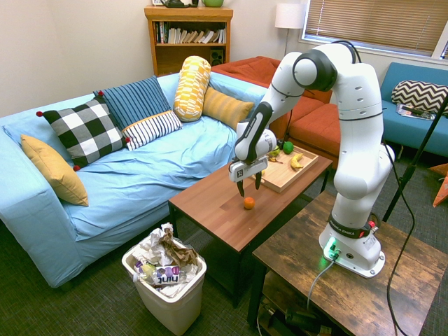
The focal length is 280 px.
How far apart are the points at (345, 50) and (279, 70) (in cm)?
19.1
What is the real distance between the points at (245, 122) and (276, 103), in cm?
21.7
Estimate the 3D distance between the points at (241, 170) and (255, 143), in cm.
22.5
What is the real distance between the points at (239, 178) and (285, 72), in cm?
50.1
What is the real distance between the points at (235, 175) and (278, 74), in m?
0.462
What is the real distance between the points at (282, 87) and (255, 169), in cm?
44.6
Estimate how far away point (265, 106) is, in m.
0.912
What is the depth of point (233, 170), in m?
1.162
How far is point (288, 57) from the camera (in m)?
0.835
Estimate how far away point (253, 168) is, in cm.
122.6
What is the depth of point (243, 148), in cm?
101.5
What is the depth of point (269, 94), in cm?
91.7
